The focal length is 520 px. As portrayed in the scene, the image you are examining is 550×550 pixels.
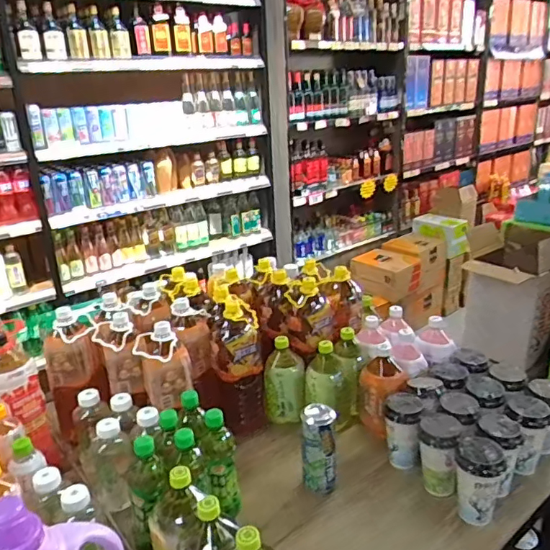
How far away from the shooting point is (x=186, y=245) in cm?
272.7

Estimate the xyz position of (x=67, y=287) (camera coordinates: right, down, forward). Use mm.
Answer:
(-958, 58, 2382)

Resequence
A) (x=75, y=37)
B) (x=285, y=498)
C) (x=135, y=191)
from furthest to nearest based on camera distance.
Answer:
(x=135, y=191), (x=75, y=37), (x=285, y=498)

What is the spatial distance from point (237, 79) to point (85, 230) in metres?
1.06

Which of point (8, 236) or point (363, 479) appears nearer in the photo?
point (363, 479)

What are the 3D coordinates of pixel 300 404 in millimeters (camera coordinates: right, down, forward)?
(60, 303, 1203)

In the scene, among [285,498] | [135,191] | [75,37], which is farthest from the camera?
[135,191]

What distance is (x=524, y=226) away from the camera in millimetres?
1888

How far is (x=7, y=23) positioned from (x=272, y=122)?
4.281ft

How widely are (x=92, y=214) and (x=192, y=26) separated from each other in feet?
3.24

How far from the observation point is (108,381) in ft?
3.63

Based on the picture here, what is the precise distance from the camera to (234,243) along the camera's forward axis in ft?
9.72

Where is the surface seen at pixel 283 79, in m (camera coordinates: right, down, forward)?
(0.046, -1.003, 2.651)

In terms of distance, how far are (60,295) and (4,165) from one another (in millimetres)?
608

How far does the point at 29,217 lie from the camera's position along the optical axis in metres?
2.16

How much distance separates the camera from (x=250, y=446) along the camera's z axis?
114.7 cm

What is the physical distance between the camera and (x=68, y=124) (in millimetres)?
2174

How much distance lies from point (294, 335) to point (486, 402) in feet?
1.47

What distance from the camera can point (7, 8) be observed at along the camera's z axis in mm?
1913

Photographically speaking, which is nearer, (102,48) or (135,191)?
(102,48)

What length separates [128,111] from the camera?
7.676 feet

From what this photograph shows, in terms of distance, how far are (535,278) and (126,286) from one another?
71.83 inches

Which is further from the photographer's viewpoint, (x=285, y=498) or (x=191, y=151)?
(x=191, y=151)
